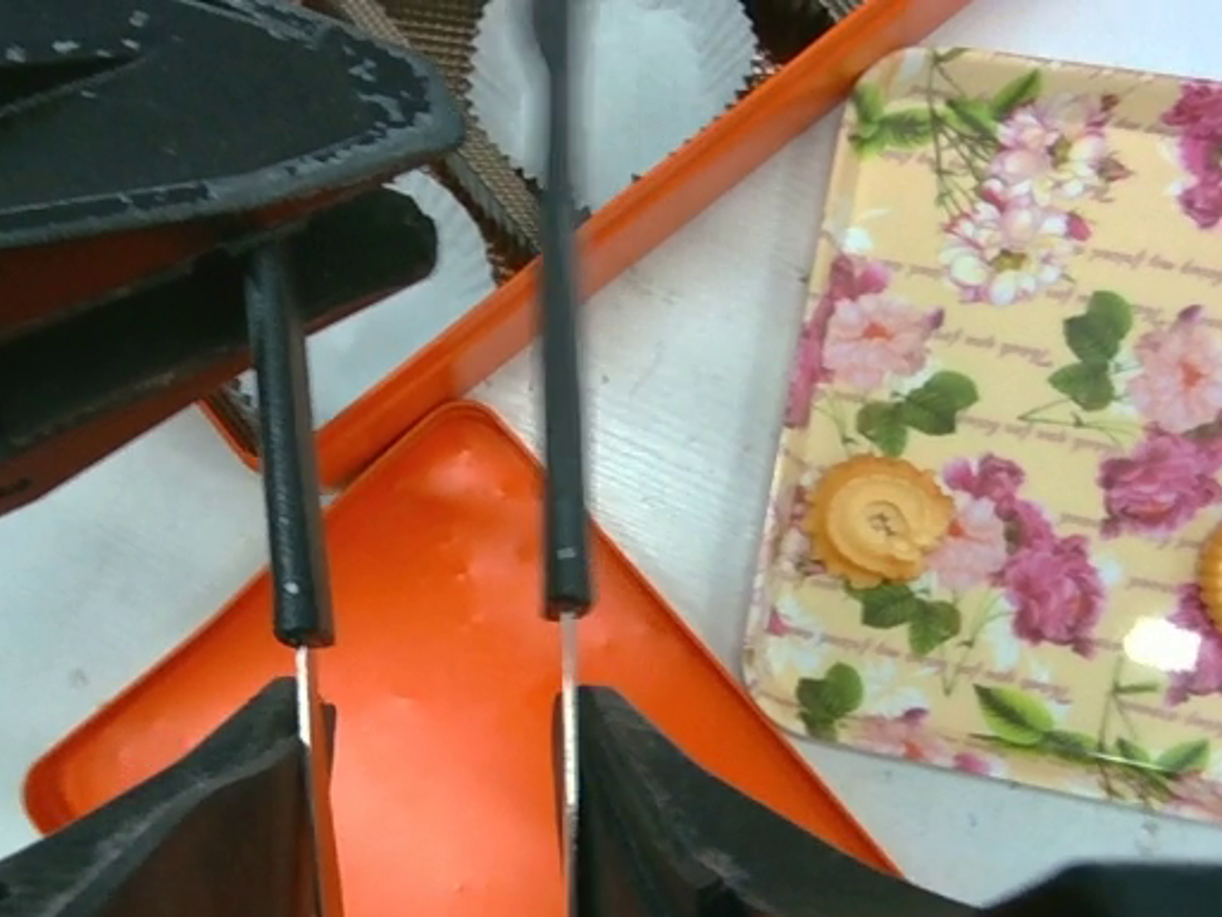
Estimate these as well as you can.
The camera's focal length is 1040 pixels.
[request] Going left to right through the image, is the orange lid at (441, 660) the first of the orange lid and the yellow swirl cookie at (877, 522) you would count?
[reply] yes
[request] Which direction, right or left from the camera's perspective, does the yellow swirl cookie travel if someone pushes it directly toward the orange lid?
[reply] left
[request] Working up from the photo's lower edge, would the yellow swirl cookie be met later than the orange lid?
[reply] yes
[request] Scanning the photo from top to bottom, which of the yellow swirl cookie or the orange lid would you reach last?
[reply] the orange lid
